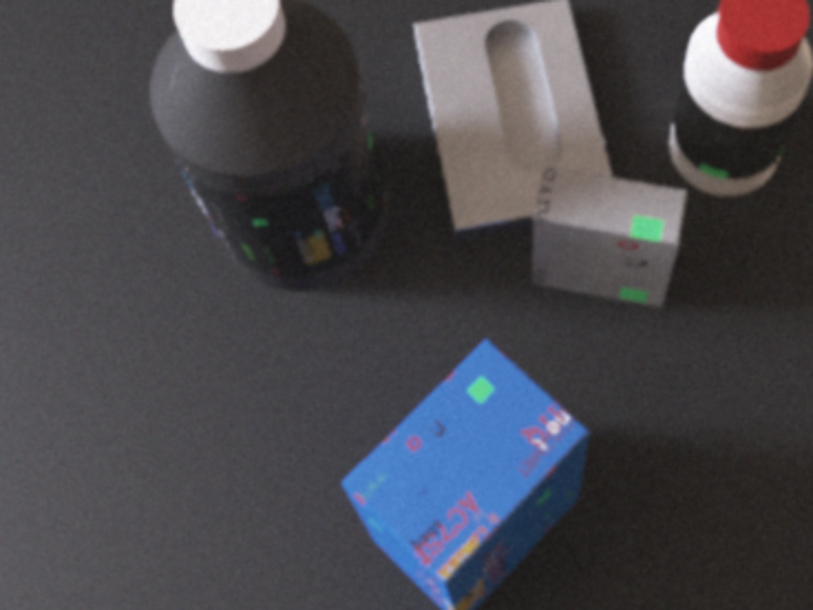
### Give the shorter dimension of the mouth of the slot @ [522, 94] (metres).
0.022

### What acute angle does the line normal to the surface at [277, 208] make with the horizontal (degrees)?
0

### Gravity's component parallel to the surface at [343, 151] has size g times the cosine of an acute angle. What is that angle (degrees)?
0

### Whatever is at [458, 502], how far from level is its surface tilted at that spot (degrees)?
0

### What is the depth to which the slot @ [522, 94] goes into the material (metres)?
0.009

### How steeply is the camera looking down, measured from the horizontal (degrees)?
69

